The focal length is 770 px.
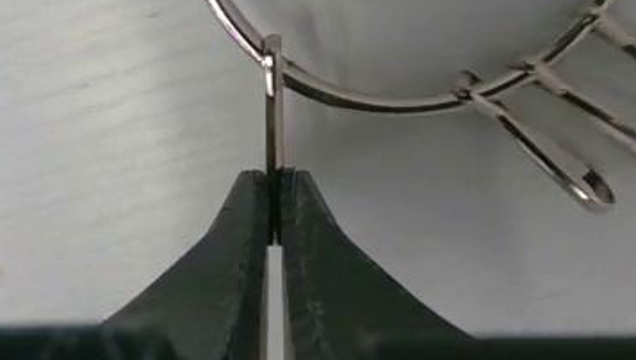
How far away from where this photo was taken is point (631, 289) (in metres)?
0.165

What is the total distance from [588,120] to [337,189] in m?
0.051

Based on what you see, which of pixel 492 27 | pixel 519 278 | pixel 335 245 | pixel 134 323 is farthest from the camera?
pixel 519 278

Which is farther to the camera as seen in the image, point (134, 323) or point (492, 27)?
point (492, 27)

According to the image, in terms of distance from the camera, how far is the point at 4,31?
0.498 feet

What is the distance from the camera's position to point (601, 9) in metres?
0.142

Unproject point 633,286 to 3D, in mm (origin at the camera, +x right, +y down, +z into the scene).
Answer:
(65, 21, 164)

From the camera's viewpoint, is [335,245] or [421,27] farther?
[421,27]

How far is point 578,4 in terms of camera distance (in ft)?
0.466

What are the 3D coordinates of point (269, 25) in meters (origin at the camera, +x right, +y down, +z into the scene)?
(-0.009, -0.030, 0.148)

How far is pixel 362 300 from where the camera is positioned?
88mm

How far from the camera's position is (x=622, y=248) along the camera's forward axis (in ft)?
0.528

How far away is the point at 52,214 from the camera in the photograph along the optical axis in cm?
16.7

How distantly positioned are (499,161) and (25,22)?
9.9cm

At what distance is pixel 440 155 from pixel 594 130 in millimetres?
30

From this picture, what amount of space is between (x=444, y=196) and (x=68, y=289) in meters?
0.086

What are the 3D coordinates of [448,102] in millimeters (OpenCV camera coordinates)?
(25, -15, 149)

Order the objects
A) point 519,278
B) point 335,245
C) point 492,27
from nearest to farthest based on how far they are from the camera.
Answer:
point 335,245, point 492,27, point 519,278

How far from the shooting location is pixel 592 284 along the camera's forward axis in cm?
16.5

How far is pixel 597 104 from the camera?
149 mm

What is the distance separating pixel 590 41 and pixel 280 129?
61mm

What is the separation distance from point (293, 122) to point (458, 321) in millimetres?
57

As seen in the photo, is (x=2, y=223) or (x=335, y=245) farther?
(x=2, y=223)
